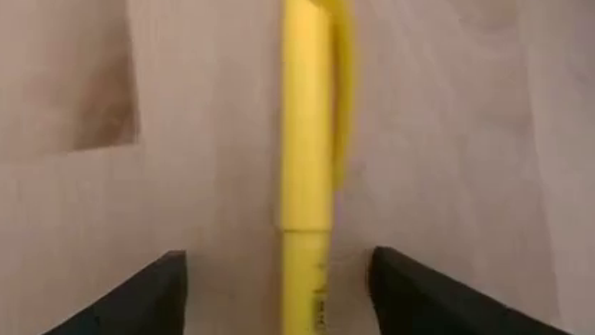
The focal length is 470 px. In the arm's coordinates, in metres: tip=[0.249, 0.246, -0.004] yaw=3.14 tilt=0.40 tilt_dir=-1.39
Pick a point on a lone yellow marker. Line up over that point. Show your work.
Lone yellow marker: at (308, 186)
Going straight down, the gripper lands at: (275, 266)
Error right in the picture ≈ 0.006 m
Error up in the picture ≈ 0.019 m
Picture right, in the arm's axes = (cos(yaw), sin(yaw)) = (cos(3.14), sin(3.14)) = (-1.000, 0.002)
Picture up, in the arm's axes = (-sin(yaw), cos(yaw)) = (-0.002, -1.000)
Move = error right × picture right + error up × picture up = 0.006 × (-1.000, 0.002) + 0.019 × (-0.002, -1.000) = (-0.006, -0.019) m
Goal = tip + move = (0.249, 0.246) + (-0.006, -0.019) = (0.243, 0.227) m
Distance to move = √((-0.006)² + (-0.019)²) = 0.01992 m
Lined up before the move (within 0.02 m)? 0.01992 < 0.02, so yes
